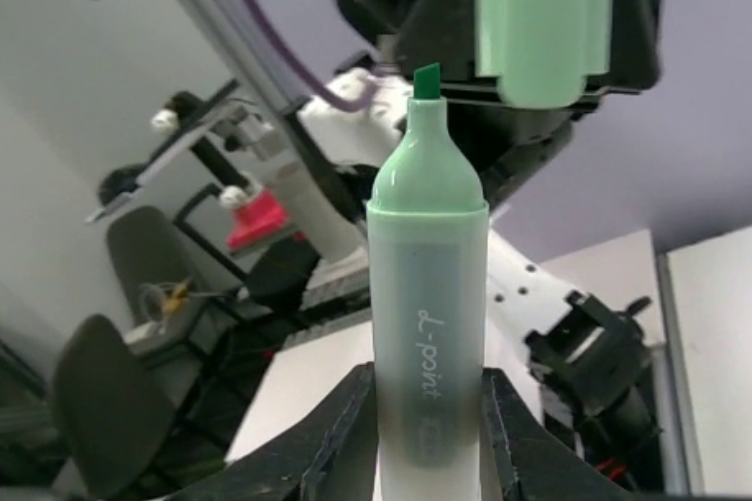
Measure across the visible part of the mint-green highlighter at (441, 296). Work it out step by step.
Real size: about 2.4 cm
Opposite edges: (371, 300), (484, 295)
Apparent size = sqrt((484 - 371)^2 + (300 - 295)^2) = 113 px
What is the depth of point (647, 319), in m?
0.659
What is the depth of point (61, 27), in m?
2.070
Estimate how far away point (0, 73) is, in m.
2.210
